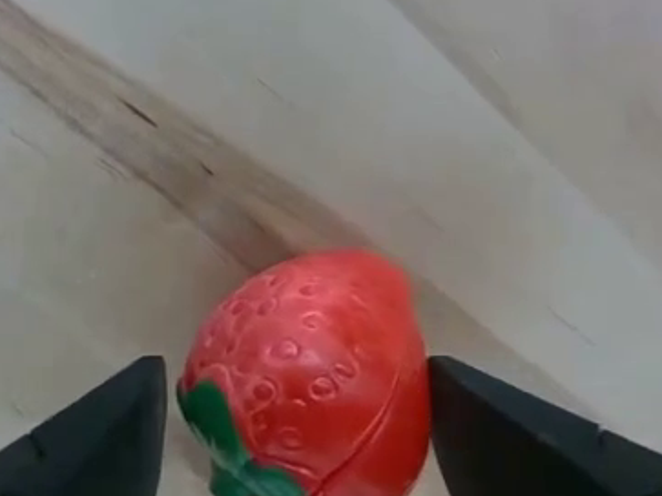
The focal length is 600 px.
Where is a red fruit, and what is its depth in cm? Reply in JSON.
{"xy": [303, 382], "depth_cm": 8.7}
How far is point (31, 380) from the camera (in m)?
0.126
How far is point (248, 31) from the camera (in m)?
0.108
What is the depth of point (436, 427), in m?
0.101
